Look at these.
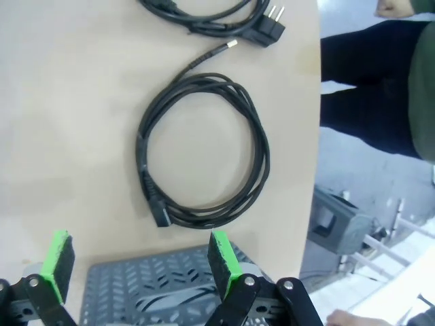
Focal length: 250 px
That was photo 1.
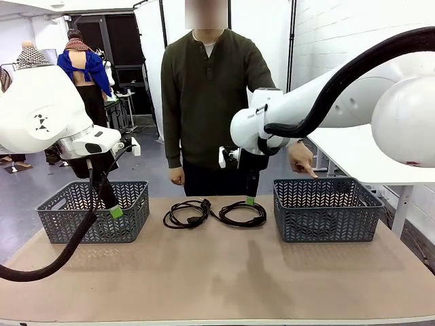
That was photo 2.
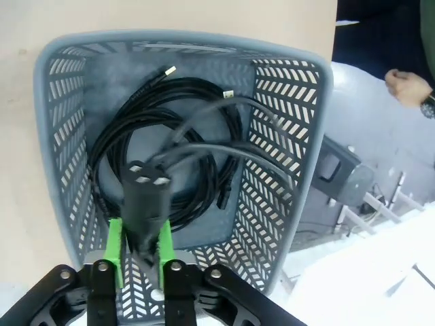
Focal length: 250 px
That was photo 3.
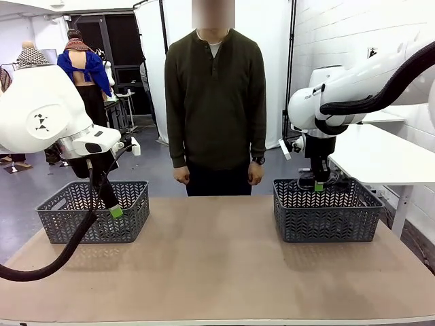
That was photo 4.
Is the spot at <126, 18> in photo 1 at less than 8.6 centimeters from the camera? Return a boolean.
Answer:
false
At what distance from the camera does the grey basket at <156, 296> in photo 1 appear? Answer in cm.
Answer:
21.2
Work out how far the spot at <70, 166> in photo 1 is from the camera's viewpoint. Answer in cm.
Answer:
22.2
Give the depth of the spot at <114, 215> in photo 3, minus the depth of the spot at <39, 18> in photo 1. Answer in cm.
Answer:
12.9
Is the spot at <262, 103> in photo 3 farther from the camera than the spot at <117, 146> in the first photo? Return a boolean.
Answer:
true
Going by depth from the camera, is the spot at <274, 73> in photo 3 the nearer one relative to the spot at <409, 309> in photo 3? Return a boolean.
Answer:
true
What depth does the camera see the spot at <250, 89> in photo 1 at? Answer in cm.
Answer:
27.1
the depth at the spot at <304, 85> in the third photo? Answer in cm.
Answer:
21.1
